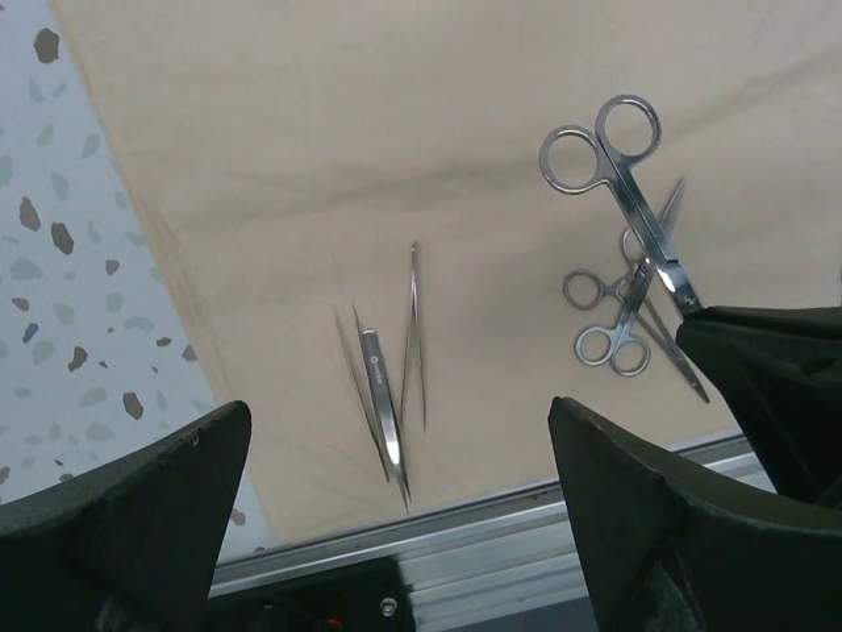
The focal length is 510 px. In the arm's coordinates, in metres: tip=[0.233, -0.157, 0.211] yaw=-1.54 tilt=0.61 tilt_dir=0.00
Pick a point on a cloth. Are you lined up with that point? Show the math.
Cloth: pixel (296, 138)
Where the gripper would land if lowered straight down: (407, 288)
Offset right in the image ≈ -0.067 m
Offset up in the image ≈ 0.094 m
Image right, in the arm's axes = (cos(yaw), sin(yaw)) = (cos(-1.54), sin(-1.54)) = (0.031, -1.000)
Image up, in the arm's axes = (-sin(yaw), cos(yaw)) = (1.000, 0.031)
Move = offset right × image right + offset up × image up = -0.067 × (0.031, -1.000) + 0.094 × (1.000, 0.031) = (0.092, 0.070) m
Goal = tip + move = (0.233, -0.157) + (0.092, 0.070) = (0.325, -0.087) m
Length of the move = √(0.092² + 0.070²) = 0.116 m
Lined up (within 0.02 m)? 0.116 ≥ 0.02, so no
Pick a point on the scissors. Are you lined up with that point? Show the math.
Scissors: pixel (615, 165)
Where the gripper would land if lowered straight down: (407, 288)
Offset right in the image ≈ 0.086 m
Offset up in the image ≈ 0.072 m
Image right, in the arm's axes = (cos(yaw), sin(yaw)) = (cos(-1.54), sin(-1.54)) = (0.031, -1.000)
Image up, in the arm's axes = (-sin(yaw), cos(yaw)) = (1.000, 0.031)
Move = offset right × image right + offset up × image up = 0.086 × (0.031, -1.000) + 0.072 × (1.000, 0.031) = (0.075, -0.084) m
Goal = tip + move = (0.233, -0.157) + (0.075, -0.084) = (0.308, -0.241) m
Length of the move = √(0.075² + (-0.084)²) = 0.113 m
Lined up (within 0.02 m)? 0.113 ≥ 0.02, so no
